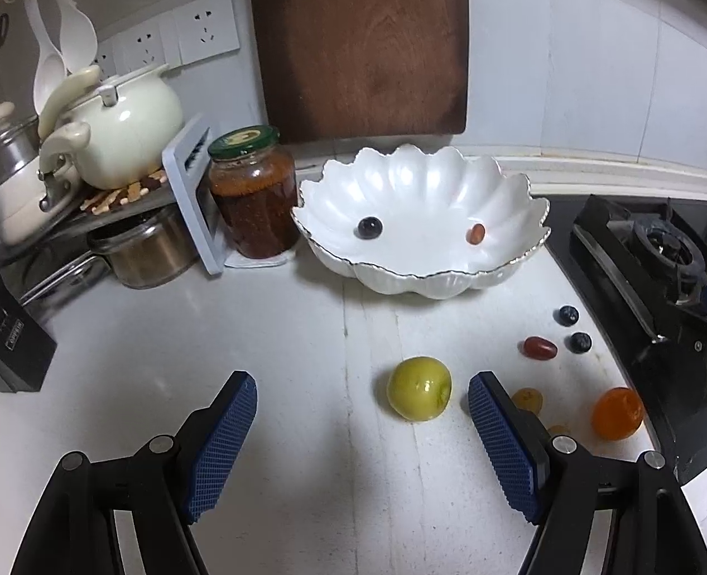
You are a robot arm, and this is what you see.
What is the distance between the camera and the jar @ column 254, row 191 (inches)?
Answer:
13.2 inches
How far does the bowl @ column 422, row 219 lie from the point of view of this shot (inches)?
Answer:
16.8 inches
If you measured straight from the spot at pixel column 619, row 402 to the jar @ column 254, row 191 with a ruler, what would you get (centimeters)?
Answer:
38.4 centimeters
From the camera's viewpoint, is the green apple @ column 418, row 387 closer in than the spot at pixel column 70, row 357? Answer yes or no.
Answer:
yes
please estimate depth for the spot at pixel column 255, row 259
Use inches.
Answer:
16.1 inches
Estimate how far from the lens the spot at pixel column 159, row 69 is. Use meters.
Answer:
0.293 meters
